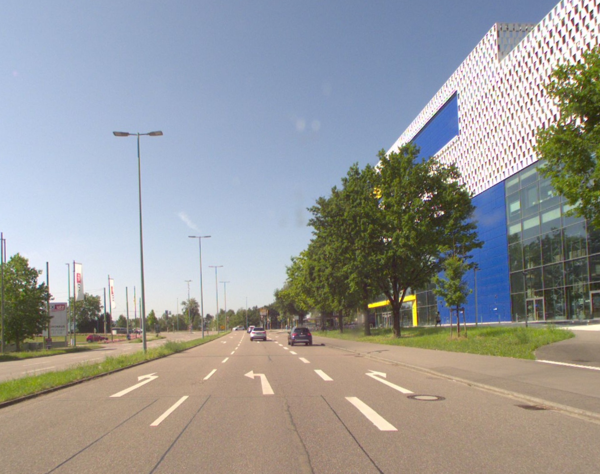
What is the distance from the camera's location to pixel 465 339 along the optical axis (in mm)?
22295

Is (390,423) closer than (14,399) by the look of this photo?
Yes

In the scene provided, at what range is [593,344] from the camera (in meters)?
16.8

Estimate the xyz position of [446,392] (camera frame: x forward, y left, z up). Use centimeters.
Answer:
(933, -320, -338)

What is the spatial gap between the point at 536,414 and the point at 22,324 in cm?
4747

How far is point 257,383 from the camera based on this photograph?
35.6ft

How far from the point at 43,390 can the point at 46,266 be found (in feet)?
143

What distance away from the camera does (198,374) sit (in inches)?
514

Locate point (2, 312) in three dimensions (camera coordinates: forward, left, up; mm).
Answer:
(38198, 27874, -6777)

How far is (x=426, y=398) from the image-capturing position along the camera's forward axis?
8.59 m

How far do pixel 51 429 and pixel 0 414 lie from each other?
1853 millimetres

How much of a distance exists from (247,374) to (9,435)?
7.96m

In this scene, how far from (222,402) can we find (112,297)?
230ft

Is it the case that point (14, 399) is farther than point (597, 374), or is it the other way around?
point (597, 374)

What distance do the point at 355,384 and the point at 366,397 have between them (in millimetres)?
2151

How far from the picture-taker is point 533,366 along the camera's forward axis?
12535 millimetres

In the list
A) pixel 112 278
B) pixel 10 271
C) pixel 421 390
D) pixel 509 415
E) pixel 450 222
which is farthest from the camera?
pixel 112 278

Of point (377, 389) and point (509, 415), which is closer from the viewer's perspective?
point (509, 415)

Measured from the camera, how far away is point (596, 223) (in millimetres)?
19505

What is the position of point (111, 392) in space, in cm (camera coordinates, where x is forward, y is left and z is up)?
(952, 447, -359)

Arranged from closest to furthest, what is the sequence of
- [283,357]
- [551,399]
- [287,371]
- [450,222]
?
[551,399], [287,371], [283,357], [450,222]

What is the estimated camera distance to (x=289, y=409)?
7.27m

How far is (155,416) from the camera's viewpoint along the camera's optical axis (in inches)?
267
